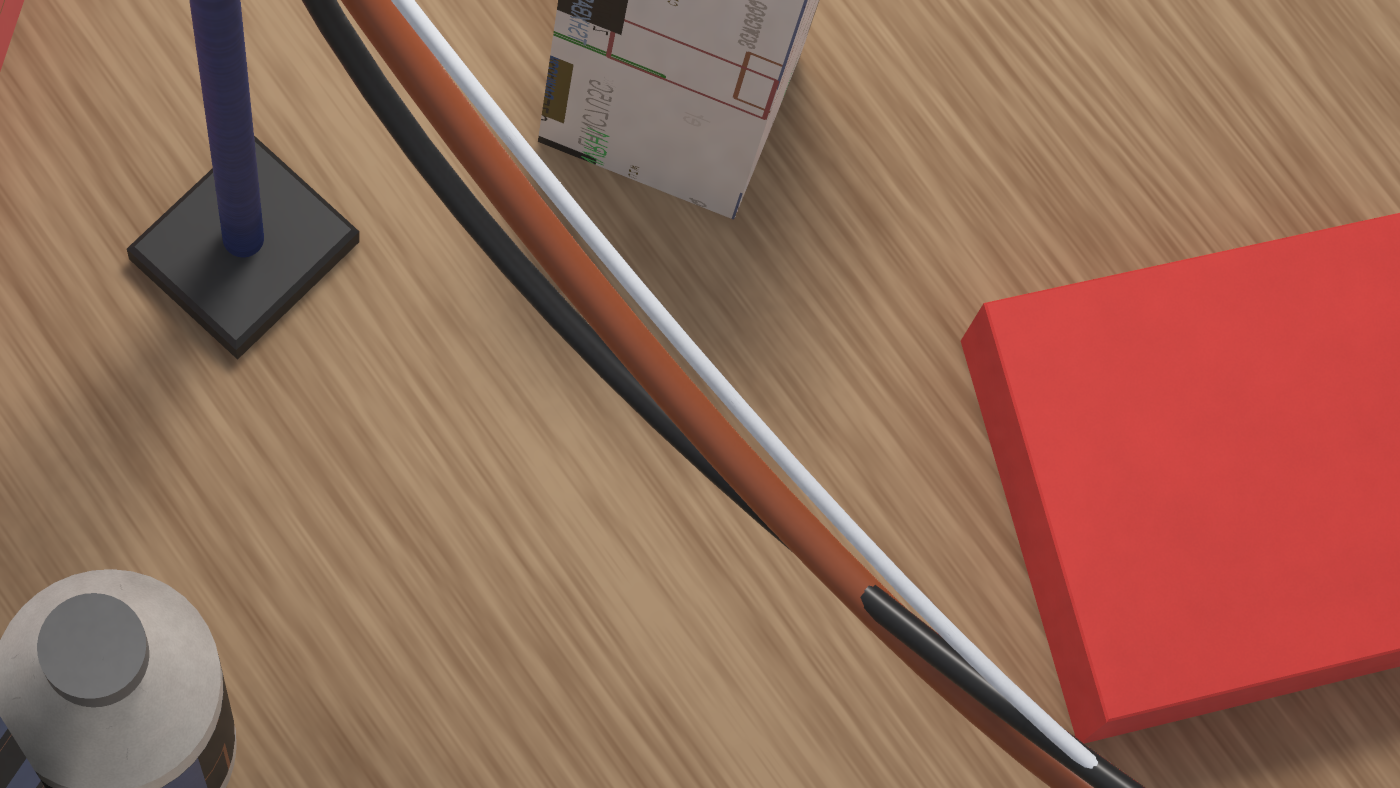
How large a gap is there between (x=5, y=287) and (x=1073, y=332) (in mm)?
364

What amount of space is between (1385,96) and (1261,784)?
0.262 meters

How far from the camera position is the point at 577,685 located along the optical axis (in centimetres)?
101.9

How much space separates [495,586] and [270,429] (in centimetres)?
9.4

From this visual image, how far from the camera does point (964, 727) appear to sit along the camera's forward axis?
102.9cm

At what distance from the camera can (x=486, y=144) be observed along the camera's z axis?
0.771 meters

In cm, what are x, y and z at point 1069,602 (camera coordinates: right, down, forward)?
(12.2, 6.9, 100.3)

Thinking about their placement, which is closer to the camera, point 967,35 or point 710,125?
point 710,125

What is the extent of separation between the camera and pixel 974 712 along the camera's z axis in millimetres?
815

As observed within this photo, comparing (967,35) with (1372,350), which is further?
(967,35)

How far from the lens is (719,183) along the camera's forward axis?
1046 mm

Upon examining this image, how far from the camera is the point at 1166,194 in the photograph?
1.093 m

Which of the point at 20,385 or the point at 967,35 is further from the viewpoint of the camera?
the point at 967,35

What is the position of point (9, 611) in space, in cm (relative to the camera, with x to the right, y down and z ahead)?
(-22.9, 7.2, 100.6)

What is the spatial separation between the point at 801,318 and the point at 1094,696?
0.171 meters

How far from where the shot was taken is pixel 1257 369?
1.030m

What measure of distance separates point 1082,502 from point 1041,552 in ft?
0.082

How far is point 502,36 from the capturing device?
108.3 cm

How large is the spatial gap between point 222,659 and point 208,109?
200 millimetres

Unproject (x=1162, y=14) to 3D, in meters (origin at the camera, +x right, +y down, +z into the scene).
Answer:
(0.170, -0.139, 1.113)

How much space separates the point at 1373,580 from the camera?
1.012m
